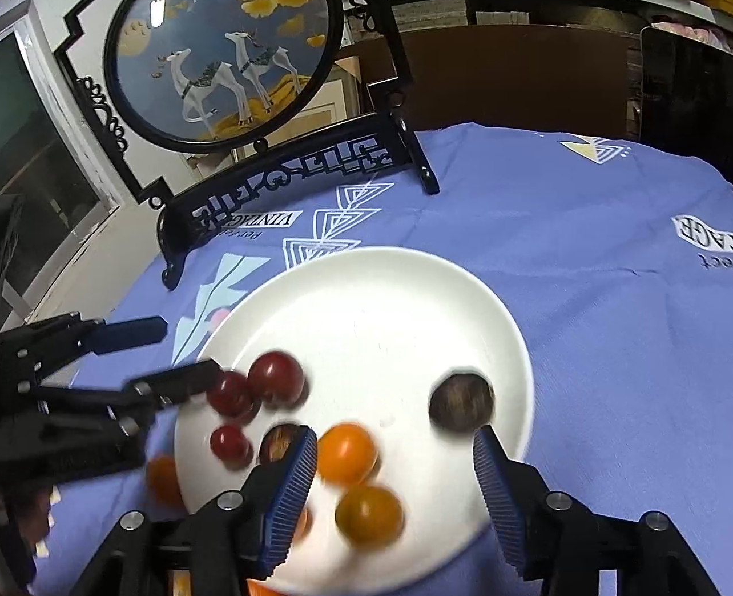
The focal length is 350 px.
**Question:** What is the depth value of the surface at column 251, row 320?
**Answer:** approx. 29.7 centimeters

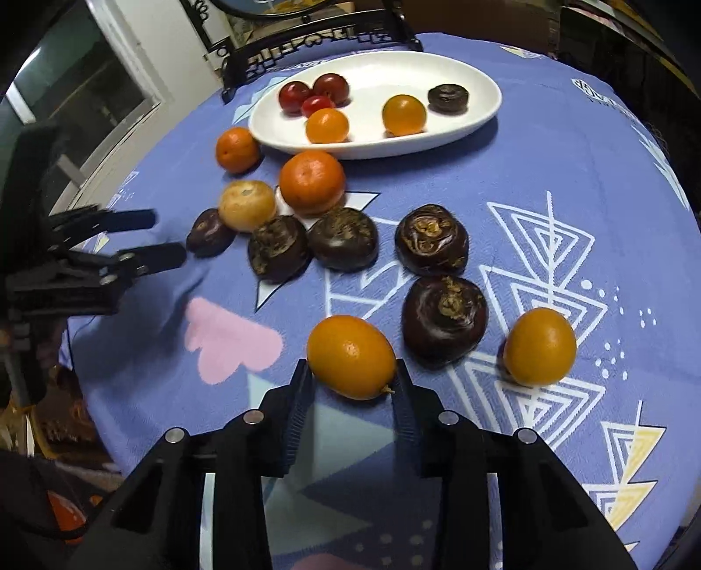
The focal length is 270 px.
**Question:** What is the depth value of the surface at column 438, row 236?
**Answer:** approx. 13.3 centimeters

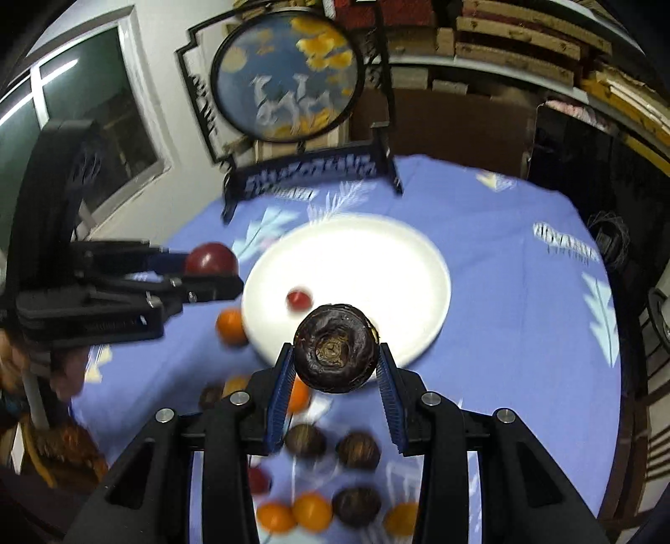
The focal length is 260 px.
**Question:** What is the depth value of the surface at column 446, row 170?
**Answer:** approx. 54.0 centimeters

